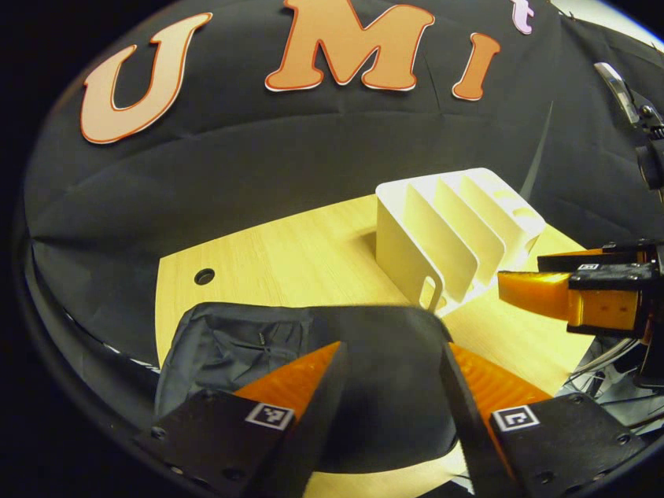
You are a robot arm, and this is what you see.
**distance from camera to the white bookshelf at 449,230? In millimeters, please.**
400 millimeters

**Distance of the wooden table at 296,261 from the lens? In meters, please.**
0.553 meters

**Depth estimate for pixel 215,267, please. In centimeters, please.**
55.3 centimeters

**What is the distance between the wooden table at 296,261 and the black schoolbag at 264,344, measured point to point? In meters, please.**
0.250 meters

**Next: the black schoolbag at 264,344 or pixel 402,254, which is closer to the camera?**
The black schoolbag at 264,344

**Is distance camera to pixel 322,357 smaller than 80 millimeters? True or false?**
False

